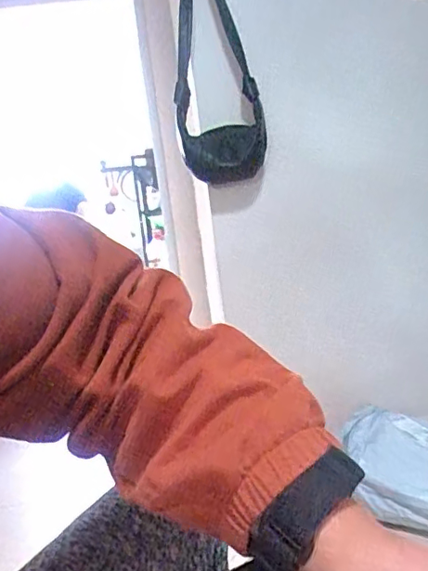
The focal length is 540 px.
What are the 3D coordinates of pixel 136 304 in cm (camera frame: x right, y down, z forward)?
(-4.5, 1.1, 31.1)

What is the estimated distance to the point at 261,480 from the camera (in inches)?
10.52

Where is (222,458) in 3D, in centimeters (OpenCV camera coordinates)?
(0.4, 8.6, 27.7)

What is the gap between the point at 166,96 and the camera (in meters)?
2.276

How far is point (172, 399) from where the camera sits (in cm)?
29.4

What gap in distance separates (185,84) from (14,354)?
3.591 ft

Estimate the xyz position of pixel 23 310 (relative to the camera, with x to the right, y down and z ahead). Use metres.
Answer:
(-0.102, 0.013, 0.292)

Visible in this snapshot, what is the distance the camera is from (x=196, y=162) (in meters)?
1.235

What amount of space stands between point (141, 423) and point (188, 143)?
3.369ft

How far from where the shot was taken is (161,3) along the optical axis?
2.135m

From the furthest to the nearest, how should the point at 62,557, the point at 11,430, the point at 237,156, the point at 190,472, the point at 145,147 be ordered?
1. the point at 145,147
2. the point at 237,156
3. the point at 62,557
4. the point at 11,430
5. the point at 190,472

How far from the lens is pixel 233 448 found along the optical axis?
277mm

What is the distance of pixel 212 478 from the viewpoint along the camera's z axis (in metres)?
0.277

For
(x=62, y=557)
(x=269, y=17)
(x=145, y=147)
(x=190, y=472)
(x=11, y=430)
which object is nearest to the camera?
(x=190, y=472)

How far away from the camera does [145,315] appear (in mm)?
310

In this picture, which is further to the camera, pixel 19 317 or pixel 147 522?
pixel 147 522

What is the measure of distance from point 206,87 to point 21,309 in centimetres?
112.5

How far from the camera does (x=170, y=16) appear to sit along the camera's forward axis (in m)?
2.064

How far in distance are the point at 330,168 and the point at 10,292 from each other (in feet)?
3.348

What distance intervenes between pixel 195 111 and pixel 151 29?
4.006 feet

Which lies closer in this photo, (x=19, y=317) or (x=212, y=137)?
(x=19, y=317)

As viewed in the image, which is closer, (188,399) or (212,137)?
(188,399)

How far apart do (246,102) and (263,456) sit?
1.091 metres
